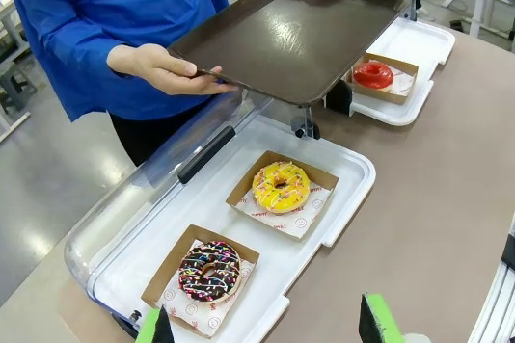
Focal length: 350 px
### Compared with the right side of the image, does the left side show more or less of the red donut at (x=375, y=76)?
less

### Turn the image a quarter turn anticlockwise: which of the yellow donut at (x=282, y=185) or the sprinkled donut at (x=208, y=274) is then nearer the right-hand edge?
the sprinkled donut

### After rotating the image 180 degrees, is the sprinkled donut at (x=208, y=274) on the left or right of the red donut at (x=375, y=76)?
right

